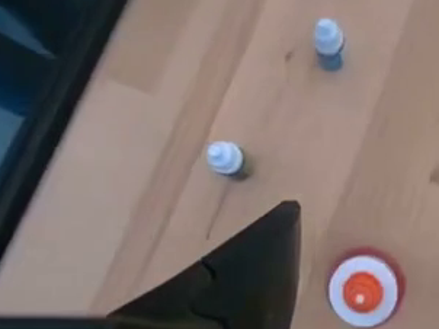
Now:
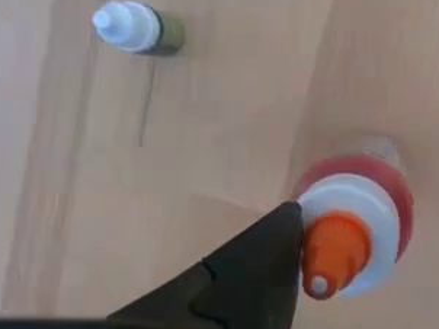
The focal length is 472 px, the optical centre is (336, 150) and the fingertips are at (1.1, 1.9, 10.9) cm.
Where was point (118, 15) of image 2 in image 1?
[224, 149]
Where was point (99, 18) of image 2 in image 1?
[212, 149]
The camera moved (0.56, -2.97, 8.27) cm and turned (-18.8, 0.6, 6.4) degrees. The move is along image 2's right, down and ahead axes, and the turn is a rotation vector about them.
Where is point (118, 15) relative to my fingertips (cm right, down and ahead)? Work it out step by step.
Match in image 1: (224, 149)
Lens distortion: small
With the camera's turn undone = (224, 149) rotated by (18.8, -0.6, -6.4) degrees = (204, 2)
Shift in x = 204 - 118 = 86 px
Pixels from centre = 204 - 336 = -132 px
Depth = (focal length * move right - pixels from centre * move ahead) / shift = (472 * 0.56 - (-132) * 8.27) / 86 = (264.32 - (-1091.64)) / 86 = 1355.96 / 86 = 15.8 cm
Right of the camera = (x - centre x) * depth / focal length = (118 - 336) * 15.8 / 472 = -7.3 cm
Down from the camera = (y - centre y) * depth / focal length = (15 - 150) * 15.8 / 472 = -4.5 cm
Offset = (right, down, depth) - fingertips = (-7.3, -4.5, 15.8) - (1.1, 1.9, 10.9) = (-8.4, -6.4, 4.9) cm
Is that point where the fingertips would close? no
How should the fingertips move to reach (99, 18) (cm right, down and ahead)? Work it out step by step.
Match in image 1: (212, 149)
Lens distortion: small
With the camera's turn undone = (212, 149) rotated by (18.8, -0.6, -6.4) degrees = (192, 4)
Shift in x = 192 - 99 = 93 px
Pixels from centre = 192 - 336 = -144 px
Depth = (focal length * move right - pixels from centre * move ahead) / shift = (472 * 0.56 - (-144) * 8.27) / 93 = (264.32 - (-1190.88)) / 93 = 1455.2 / 93 = 15.6 cm
Right of the camera = (x - centre x) * depth / focal length = (99 - 336) * 15.6 / 472 = -7.8 cm
Down from the camera = (y - centre y) * depth / focal length = (18 - 150) * 15.6 / 472 = -4.4 cm
Offset = (right, down, depth) - fingertips = (-7.8, -4.4, 15.6) - (1.1, 1.9, 10.9) = (-8.9, -6.3, 4.7) cm
Is that point where the fingertips would close? no
